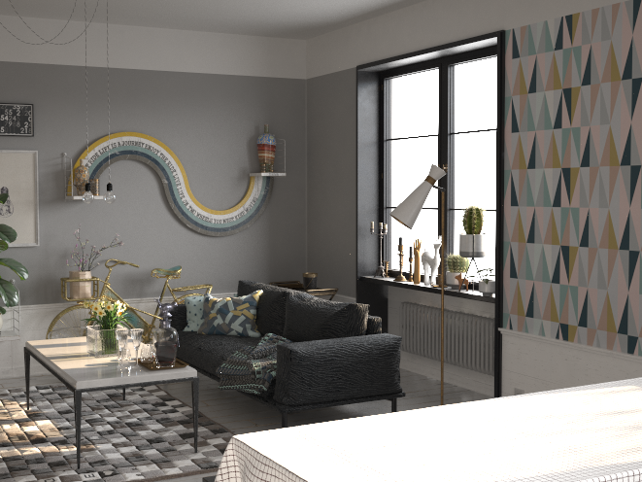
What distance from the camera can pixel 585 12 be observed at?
532 centimetres

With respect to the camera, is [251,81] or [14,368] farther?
[251,81]

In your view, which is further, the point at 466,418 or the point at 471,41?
the point at 471,41

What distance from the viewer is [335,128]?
7873 millimetres

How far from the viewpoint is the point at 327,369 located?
5379 millimetres

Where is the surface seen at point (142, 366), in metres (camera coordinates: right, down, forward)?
(-1.06, 0.75, 5.04)

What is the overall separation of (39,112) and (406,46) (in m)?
3.08

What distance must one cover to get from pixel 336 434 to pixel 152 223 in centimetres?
520

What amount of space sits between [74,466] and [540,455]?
9.89 feet

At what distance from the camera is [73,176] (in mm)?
7192

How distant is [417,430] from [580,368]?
9.75 ft

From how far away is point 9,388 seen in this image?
262 inches

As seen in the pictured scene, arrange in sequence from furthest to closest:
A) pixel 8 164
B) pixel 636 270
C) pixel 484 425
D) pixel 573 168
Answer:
pixel 8 164, pixel 573 168, pixel 636 270, pixel 484 425

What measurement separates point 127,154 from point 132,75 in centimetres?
71

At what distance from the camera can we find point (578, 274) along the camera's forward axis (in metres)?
5.44

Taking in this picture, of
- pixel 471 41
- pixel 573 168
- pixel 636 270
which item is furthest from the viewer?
pixel 471 41

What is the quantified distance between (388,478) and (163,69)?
19.4 ft

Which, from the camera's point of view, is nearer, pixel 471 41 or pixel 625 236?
pixel 625 236

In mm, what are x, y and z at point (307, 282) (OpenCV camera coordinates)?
(-125, 367, 7681)

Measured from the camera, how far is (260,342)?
19.7 feet

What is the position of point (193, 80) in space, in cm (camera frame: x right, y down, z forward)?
(-116, -146, 774)

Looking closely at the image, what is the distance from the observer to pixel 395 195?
774 centimetres

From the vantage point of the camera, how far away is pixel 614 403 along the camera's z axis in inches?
124
